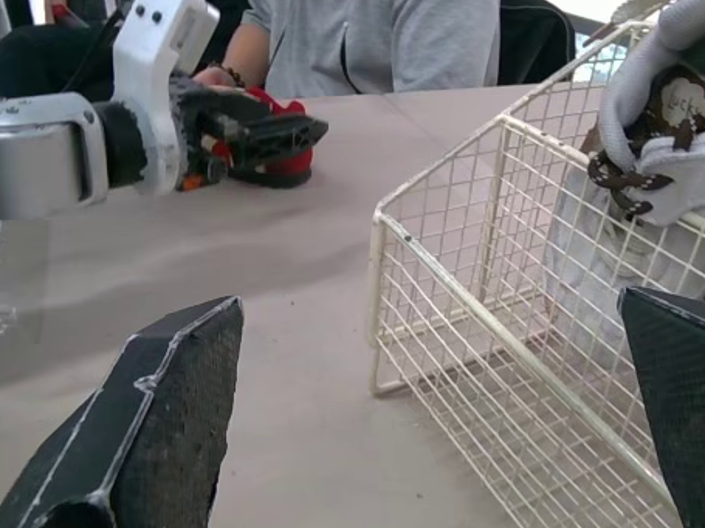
<question>Pick the farther one: point (x=155, y=161) or point (x=188, y=316). Use a full sentence.</question>
<answer>Seen from the camera, of point (x=155, y=161) and point (x=188, y=316) the further one is point (x=155, y=161).</answer>
<question>Pick the farther one: point (x=264, y=361) or point (x=254, y=101). Use a full sentence.</question>
<answer>Seen from the camera, of point (x=264, y=361) and point (x=254, y=101) the further one is point (x=254, y=101).</answer>
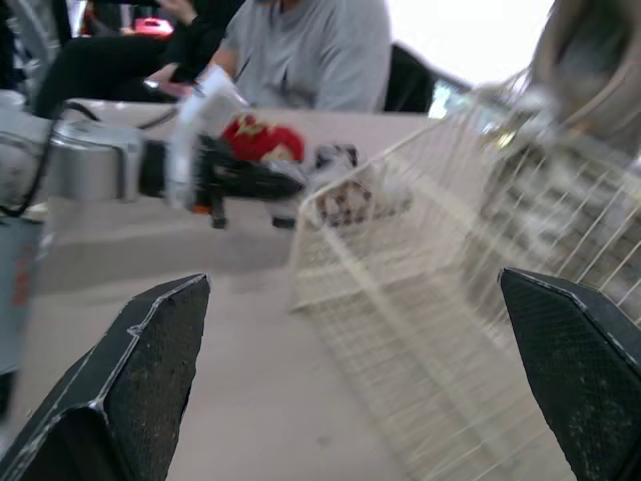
<question>Pick the farther one: point (x=572, y=442) or point (x=372, y=369). Use a full sentence.</question>
<answer>Seen from the camera, of point (x=572, y=442) and point (x=372, y=369) the further one is point (x=372, y=369).</answer>
<question>Pick the farther one: point (x=606, y=329) or point (x=308, y=295). Use a full sentence.</question>
<answer>Seen from the camera, of point (x=606, y=329) and point (x=308, y=295) the further one is point (x=308, y=295).</answer>
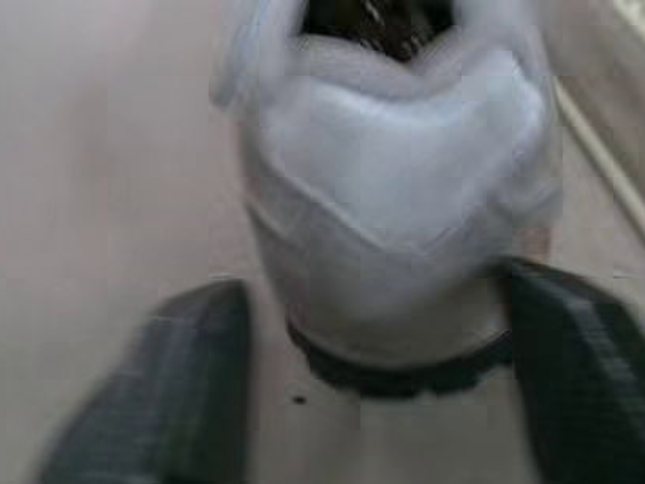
<question>Pick the farther one: point (x=449, y=431) or point (x=356, y=83). Use a full sentence.</question>
<answer>Seen from the camera, of point (x=449, y=431) and point (x=356, y=83) the further one is point (x=449, y=431).</answer>
